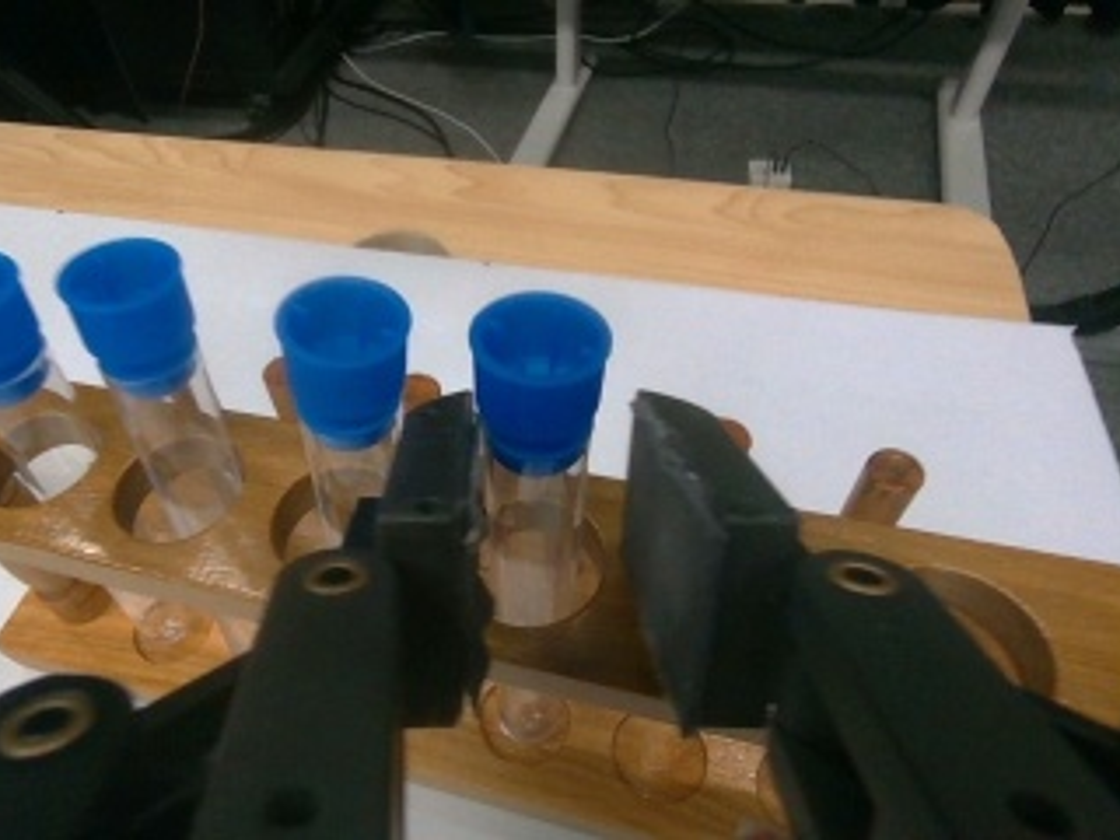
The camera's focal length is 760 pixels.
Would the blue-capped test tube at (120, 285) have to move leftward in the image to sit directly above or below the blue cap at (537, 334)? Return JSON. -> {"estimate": "no"}
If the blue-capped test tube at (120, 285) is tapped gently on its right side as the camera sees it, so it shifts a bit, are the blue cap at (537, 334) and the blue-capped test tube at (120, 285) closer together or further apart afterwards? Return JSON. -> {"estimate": "further apart"}
